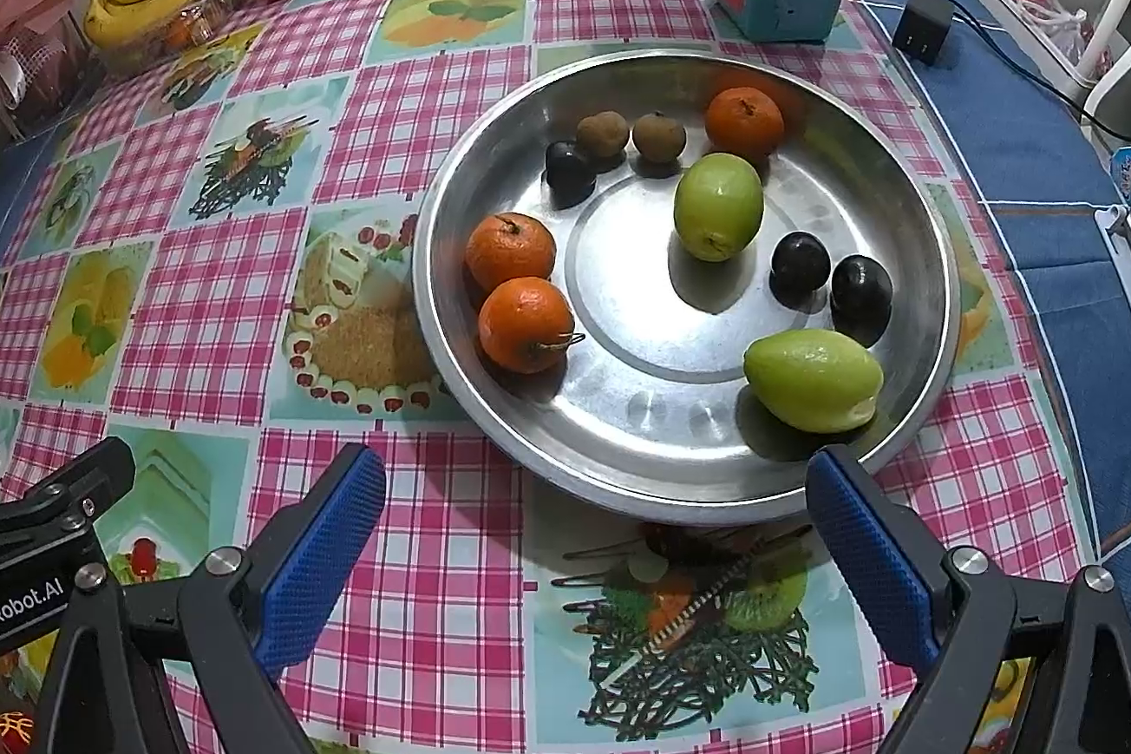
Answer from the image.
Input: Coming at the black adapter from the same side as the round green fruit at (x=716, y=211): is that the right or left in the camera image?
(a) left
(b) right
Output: (a)
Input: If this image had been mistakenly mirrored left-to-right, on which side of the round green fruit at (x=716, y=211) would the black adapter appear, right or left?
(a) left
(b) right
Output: (a)
